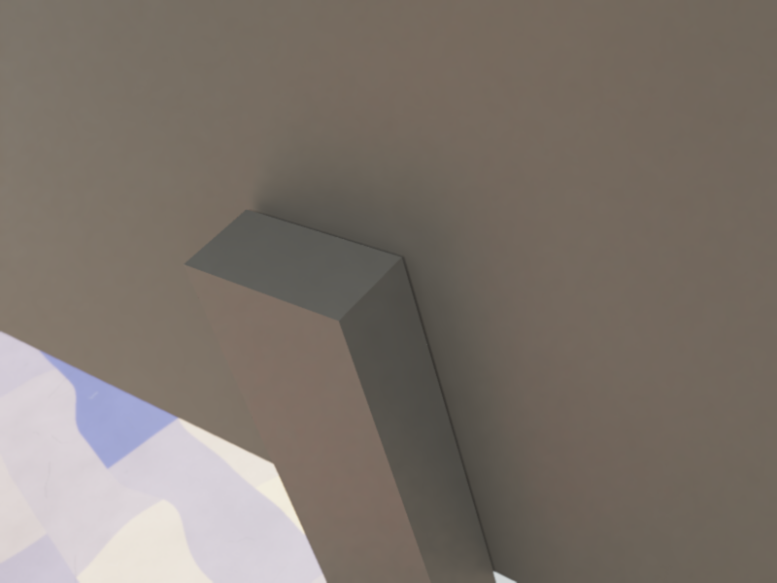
Input: Depth reading at pixel column 220, row 434 in mm? Number only.
Output: 440
Input: Is it the case that pixel column 468, row 17 is closer to the camera than pixel column 152, row 479?
Output: yep
Input: Need depth of pixel column 255, row 32 from the camera. Use mm. Number only.
Output: 264
Input: Figure out whether pixel column 369, row 574 or pixel column 247, row 64 is nearer the camera.
Output: pixel column 247, row 64
Input: Tell me how far into the scene pixel column 220, row 448 sits, measured from the camera. Use mm. Number only.
Output: 653
